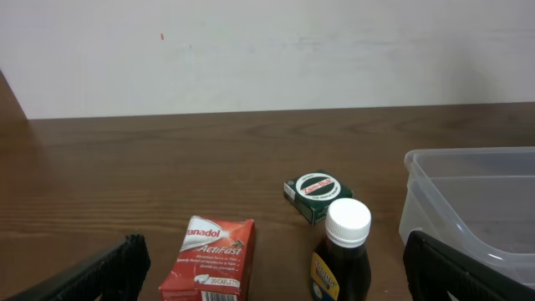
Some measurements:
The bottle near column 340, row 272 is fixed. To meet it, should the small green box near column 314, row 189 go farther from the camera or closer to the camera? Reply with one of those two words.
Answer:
closer
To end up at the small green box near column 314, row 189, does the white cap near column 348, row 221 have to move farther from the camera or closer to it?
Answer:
farther
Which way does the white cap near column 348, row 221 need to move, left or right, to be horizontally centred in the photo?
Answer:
left
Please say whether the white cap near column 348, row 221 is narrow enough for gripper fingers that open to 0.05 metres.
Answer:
yes
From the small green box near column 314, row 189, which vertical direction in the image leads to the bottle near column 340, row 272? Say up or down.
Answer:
down
